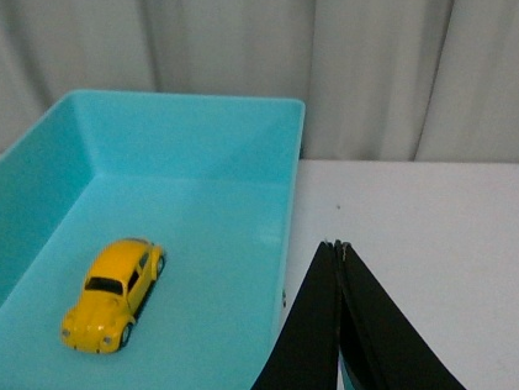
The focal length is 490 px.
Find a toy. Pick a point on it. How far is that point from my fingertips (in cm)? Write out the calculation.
Where the fingertips would meet: at (323, 245), depth ≈ 10.2 cm
Toy: at (123, 273), depth ≈ 36.7 cm
Ahead = object depth − fingertip depth = 36.7 − 10.2 = 26.5 cm
Right of the fingertips ≈ -12.6 cm
Down from the fingertips ≈ 7.7 cm
Straight-line distance = √(ahead² + right² + down²) = √(26.5² + (-12.6)² + 7.7²) = 30.3 cm
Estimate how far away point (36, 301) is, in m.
0.393
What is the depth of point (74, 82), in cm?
52.0
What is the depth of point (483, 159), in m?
0.562
